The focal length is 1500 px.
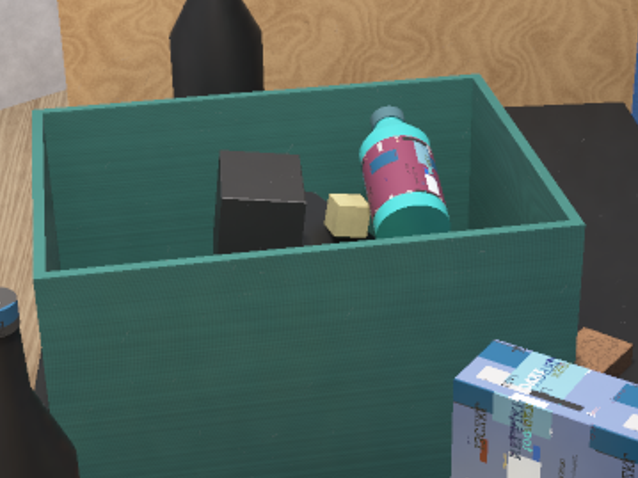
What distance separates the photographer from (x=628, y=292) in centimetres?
144.2

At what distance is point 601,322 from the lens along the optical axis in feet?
4.574

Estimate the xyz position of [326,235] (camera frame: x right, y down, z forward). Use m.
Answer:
(0.006, -0.003, 1.283)

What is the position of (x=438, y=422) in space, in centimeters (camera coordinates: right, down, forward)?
(9.2, 14.2, 116.0)

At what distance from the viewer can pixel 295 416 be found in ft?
3.725

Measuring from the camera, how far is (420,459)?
117.4 cm

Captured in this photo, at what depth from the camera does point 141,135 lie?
1323 mm

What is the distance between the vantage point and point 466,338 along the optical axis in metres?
1.128

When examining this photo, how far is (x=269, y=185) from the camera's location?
115.1 cm

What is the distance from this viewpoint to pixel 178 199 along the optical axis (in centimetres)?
135.8
